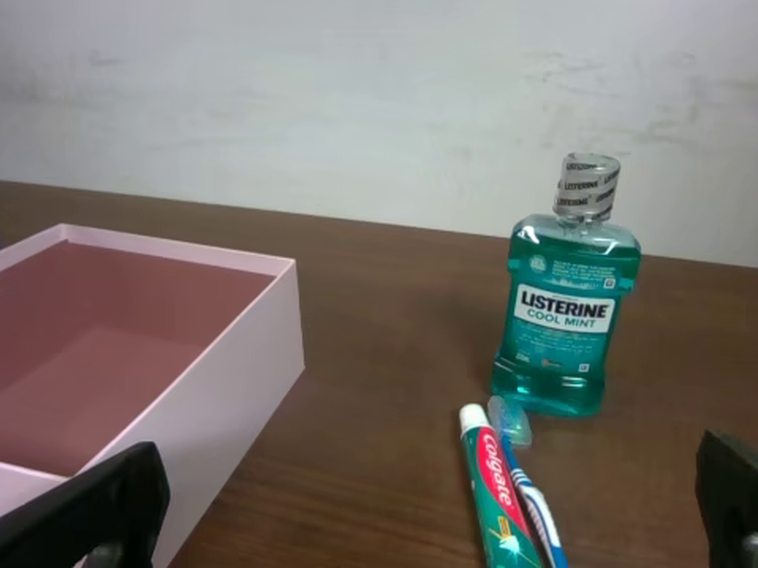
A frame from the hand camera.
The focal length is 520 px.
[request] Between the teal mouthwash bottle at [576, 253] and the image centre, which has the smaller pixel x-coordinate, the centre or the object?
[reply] the centre
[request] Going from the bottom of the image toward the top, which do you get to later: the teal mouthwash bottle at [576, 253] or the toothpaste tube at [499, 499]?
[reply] the teal mouthwash bottle
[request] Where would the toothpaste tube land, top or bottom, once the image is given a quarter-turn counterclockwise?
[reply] top
